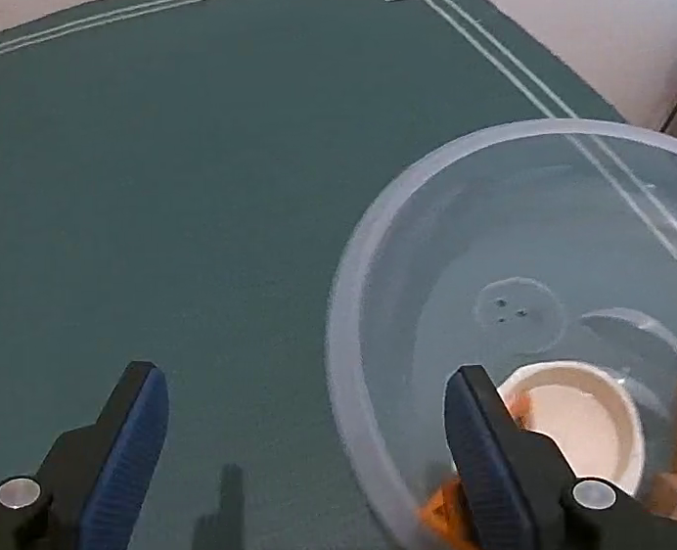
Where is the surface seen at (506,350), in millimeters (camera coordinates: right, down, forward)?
(63, 29, 219)

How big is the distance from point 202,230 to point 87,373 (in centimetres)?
8.3

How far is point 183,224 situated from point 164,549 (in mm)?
144

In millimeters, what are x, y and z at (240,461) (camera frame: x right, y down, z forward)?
(-32, 63, 196)

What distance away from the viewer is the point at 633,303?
0.232 metres

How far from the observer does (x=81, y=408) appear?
0.206m

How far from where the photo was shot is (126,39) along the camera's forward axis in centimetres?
37.0

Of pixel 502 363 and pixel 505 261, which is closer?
pixel 502 363

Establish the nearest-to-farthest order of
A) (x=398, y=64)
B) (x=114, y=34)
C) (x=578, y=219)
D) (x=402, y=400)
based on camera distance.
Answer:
1. (x=402, y=400)
2. (x=578, y=219)
3. (x=398, y=64)
4. (x=114, y=34)

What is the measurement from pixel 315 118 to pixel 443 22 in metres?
0.138

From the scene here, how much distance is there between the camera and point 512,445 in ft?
0.296

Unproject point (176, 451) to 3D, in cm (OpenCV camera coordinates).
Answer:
(-5.5, 6.2, 19.7)

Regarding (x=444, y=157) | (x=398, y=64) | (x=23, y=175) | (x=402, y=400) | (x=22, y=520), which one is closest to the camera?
(x=22, y=520)

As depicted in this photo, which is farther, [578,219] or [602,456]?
[578,219]

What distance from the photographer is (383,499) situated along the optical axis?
0.155 meters

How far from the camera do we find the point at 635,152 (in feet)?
0.833

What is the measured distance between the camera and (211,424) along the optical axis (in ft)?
0.669

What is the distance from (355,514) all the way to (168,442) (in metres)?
0.068

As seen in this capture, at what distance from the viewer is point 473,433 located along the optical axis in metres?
0.100

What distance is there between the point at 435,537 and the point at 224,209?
0.176 metres

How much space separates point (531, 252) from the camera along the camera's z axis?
0.247 meters

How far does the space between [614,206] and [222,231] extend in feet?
0.597

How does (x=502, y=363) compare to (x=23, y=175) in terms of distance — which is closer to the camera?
(x=502, y=363)
